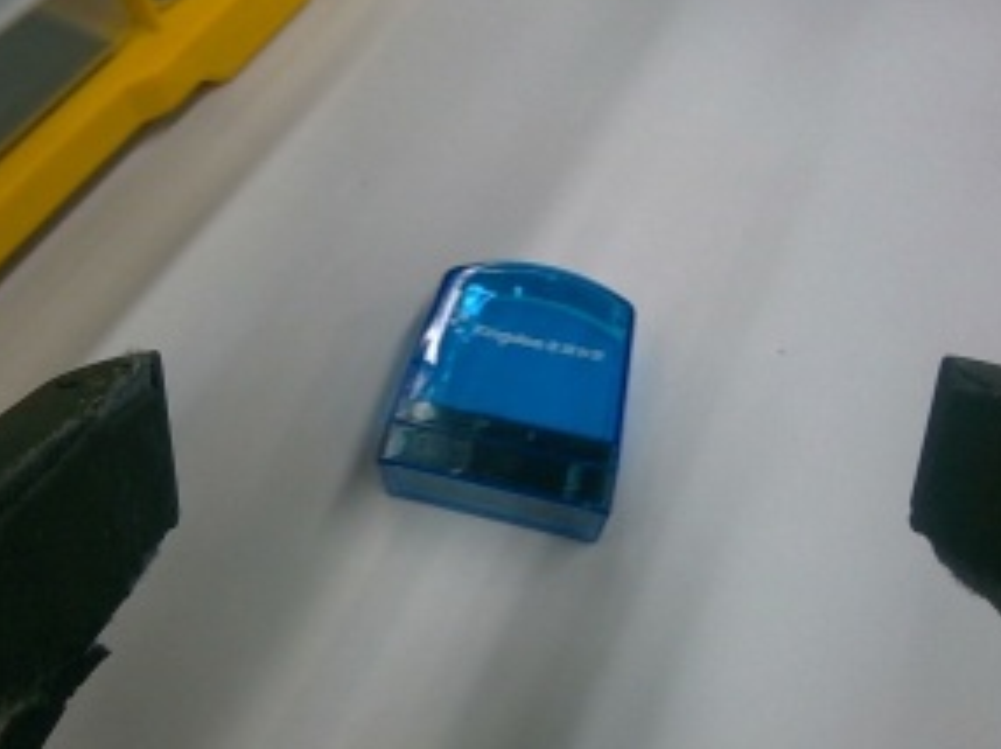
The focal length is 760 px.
1. Give the depth of the blue box @ (498,449) relative to the camera. Report lengths in millimetres.
163 mm
2. How wide is the blue box @ (498,449), for grasping purposes? Report lengths in millimetres.
49 mm
